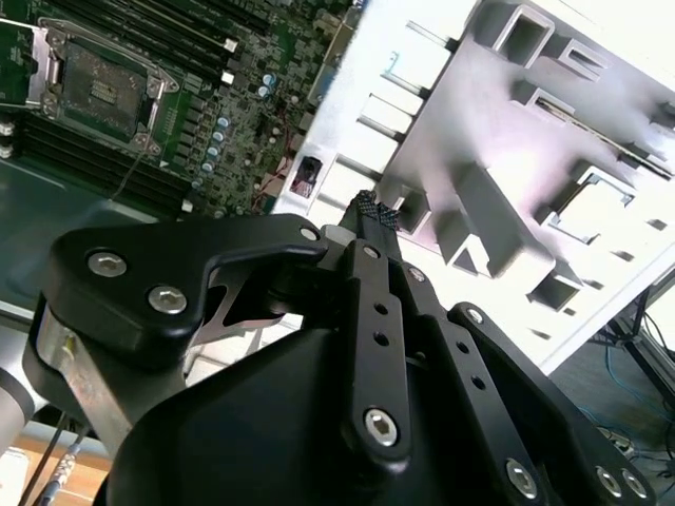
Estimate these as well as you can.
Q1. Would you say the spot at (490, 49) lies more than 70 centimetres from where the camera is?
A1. no

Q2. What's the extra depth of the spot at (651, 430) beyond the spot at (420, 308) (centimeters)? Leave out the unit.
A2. 170

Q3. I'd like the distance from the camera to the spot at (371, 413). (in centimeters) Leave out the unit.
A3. 7

